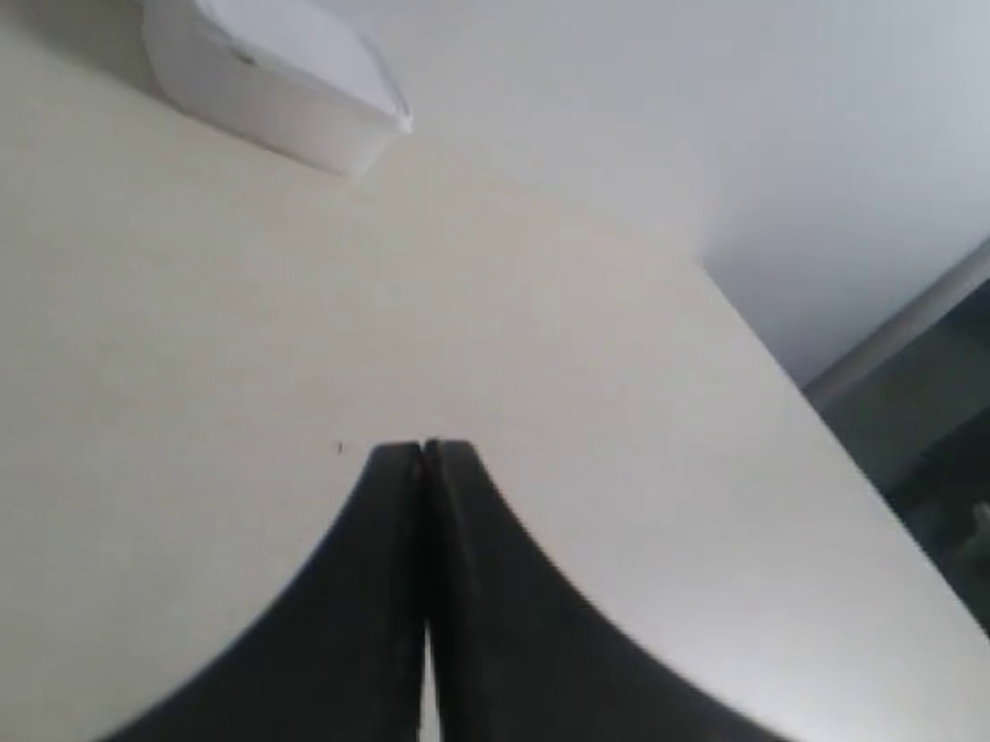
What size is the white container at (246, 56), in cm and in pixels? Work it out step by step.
Real size ≈ 19.6 cm
Opposite edges: (146, 0), (394, 138)
Apparent size = √((394 − 146)² + (138 − 0)²) = 284 px
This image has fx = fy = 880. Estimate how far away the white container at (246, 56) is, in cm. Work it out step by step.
Distance = focal length × real size ÷ apparent size = 880 × 19.6 ÷ 284 = 60.7 cm
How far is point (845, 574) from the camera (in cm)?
71.8
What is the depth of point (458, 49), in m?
0.768
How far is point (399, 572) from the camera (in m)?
0.083
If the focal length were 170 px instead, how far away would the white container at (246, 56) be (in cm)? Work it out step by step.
Distance = focal length × real size ÷ apparent size = 170 × 19.6 ÷ 284 = 11.7 cm
